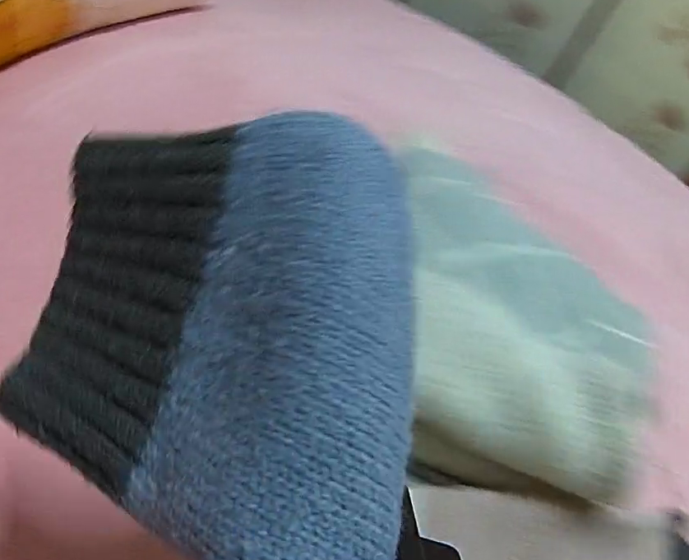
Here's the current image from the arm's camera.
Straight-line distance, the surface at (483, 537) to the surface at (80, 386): 21 centimetres.
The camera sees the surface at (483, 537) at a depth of 22 centimetres.
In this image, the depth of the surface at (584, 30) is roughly 166 centimetres.
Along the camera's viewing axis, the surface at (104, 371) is 9 centimetres out.
